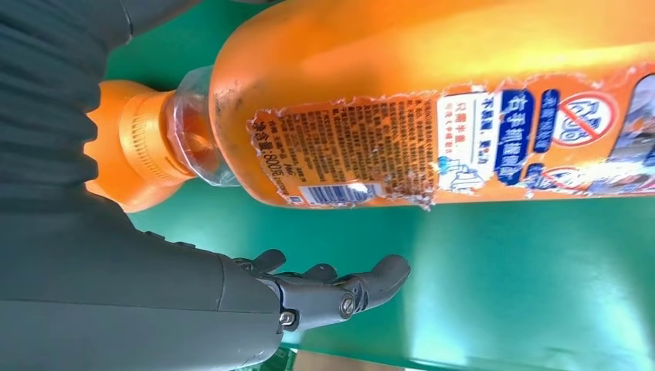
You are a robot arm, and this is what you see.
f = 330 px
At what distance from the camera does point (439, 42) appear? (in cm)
Around 9.7 cm.
